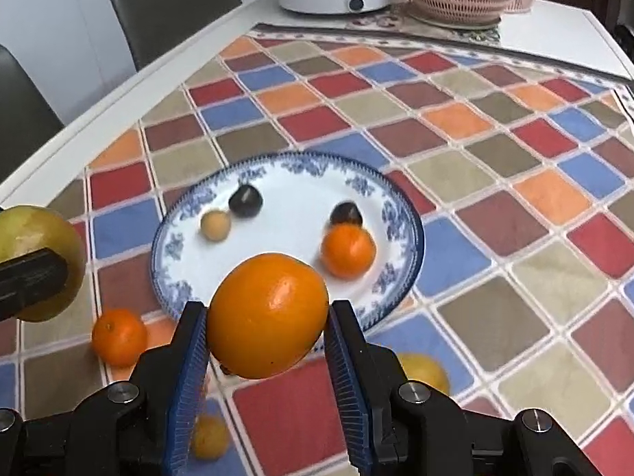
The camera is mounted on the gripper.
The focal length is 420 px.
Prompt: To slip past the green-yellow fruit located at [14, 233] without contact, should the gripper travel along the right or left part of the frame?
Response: Right

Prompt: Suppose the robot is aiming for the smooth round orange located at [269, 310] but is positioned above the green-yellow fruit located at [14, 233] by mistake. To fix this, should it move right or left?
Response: Right

